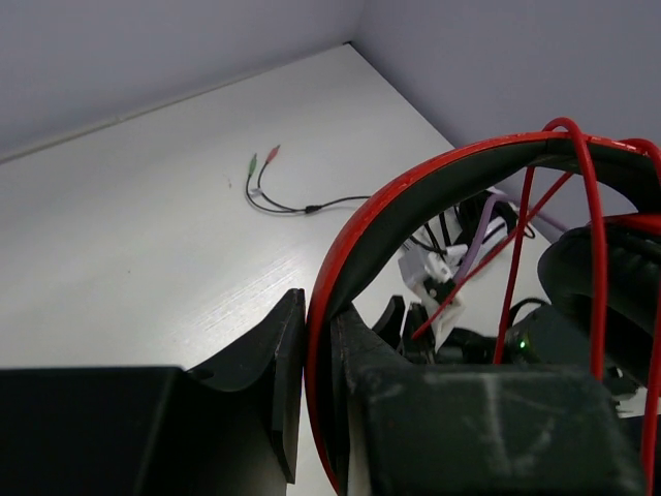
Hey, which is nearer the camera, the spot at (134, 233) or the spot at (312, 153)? the spot at (134, 233)
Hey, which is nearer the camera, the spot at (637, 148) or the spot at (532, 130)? the spot at (637, 148)
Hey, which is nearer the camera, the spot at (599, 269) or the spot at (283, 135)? the spot at (599, 269)
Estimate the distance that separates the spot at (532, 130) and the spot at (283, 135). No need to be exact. ~45 cm
